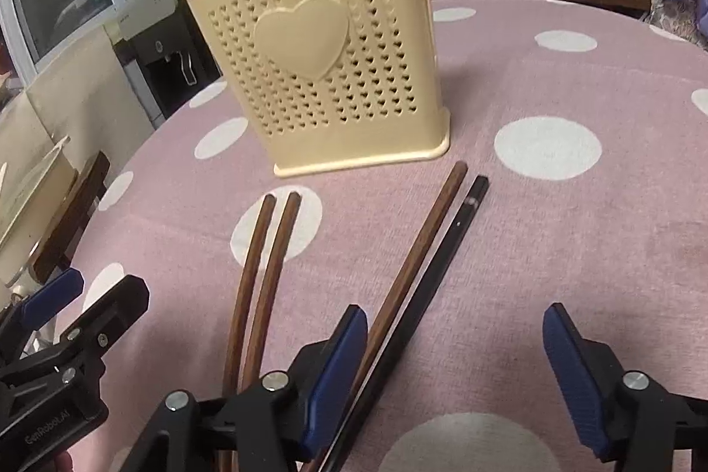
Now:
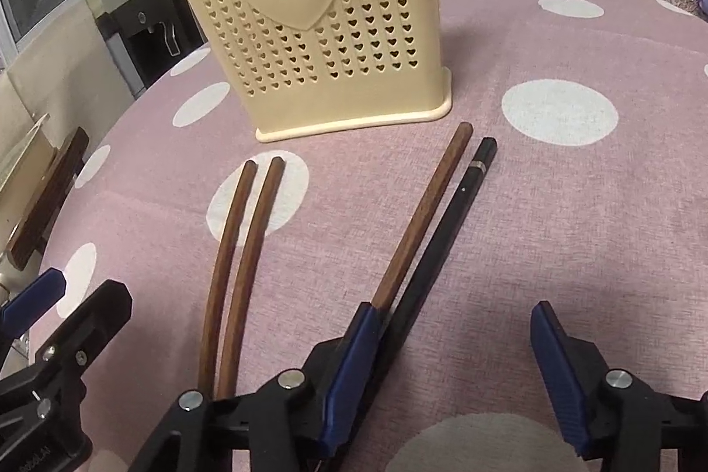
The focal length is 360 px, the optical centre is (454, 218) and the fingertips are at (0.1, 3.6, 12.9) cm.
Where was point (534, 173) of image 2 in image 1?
[520, 206]
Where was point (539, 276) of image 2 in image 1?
[519, 297]
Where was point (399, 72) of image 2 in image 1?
[401, 116]
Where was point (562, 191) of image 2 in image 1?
[545, 222]
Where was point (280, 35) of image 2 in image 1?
[294, 83]
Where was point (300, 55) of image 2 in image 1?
[313, 102]
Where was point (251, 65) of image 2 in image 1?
[269, 109]
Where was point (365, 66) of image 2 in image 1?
[371, 111]
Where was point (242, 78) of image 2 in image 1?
[261, 120]
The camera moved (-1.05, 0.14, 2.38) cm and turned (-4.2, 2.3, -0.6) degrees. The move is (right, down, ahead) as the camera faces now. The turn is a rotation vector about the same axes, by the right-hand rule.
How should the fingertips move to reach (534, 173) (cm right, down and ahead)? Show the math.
Match in image 1: (520, 206)
Lens distortion: small
Without the rotation = (520, 206) rotated by (4.2, -2.3, 0.6) degrees = (506, 180)
Disparity in x = 506 - 534 = -28 px
Pixels from centre = 506 - 454 = 52 px
Depth = (focal length * move right - pixels from centre * move ahead) / disparity = (360 * (-1.05) - 52 * 2.38) / (-28) = (-378 - 123.76) / (-28) = -501.76 / (-28) = 17.9 cm
Right of the camera = (x - centre x) * depth / focal length = (534 - 454) * 17.9 / 360 = 4.0 cm
Down from the camera = (y - centre y) * depth / focal length = (173 - 218) * 17.9 / 360 = -2.2 cm
Offset = (right, down, depth) - fingertips = (4.0, -2.2, 17.9) - (0.1, 3.6, 12.9) = (3.9, -5.8, 5.0) cm
Would closing now pinch that exact spot? no
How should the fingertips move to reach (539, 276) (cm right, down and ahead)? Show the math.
Match in image 1: (519, 297)
Lens distortion: small
Without the rotation = (519, 297) rotated by (4.2, -2.3, 0.6) degrees = (503, 270)
Disparity in x = 503 - 539 = -36 px
Pixels from centre = 503 - 454 = 49 px
Depth = (focal length * move right - pixels from centre * move ahead) / disparity = (360 * (-1.05) - 49 * 2.38) / (-36) = (-378 - 116.62) / (-36) = -494.62 / (-36) = 13.7 cm
Right of the camera = (x - centre x) * depth / focal length = (539 - 454) * 13.7 / 360 = 3.2 cm
Down from the camera = (y - centre y) * depth / focal length = (276 - 218) * 13.7 / 360 = 2.2 cm
Offset = (right, down, depth) - fingertips = (3.2, 2.2, 13.7) - (0.1, 3.6, 12.9) = (3.1, -1.4, 0.8) cm
Would closing now pinch that exact spot? maybe
